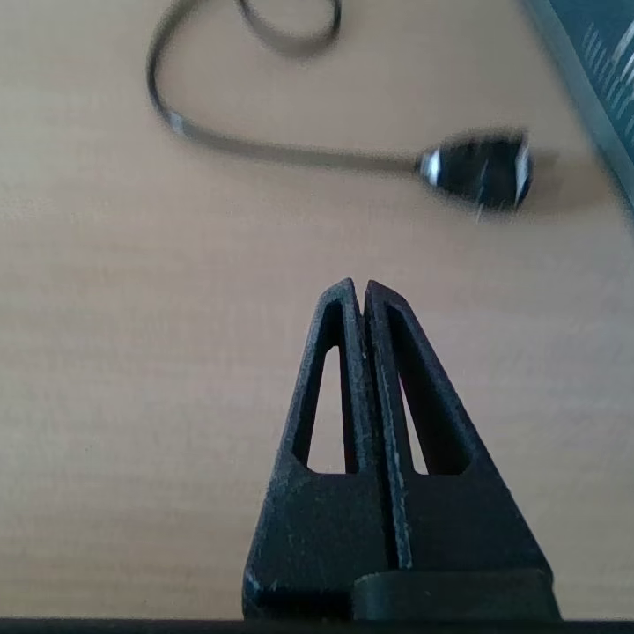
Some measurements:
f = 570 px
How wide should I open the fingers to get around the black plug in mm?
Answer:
roughly 27 mm
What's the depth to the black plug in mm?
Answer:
roughly 232 mm
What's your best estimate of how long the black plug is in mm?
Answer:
roughly 44 mm
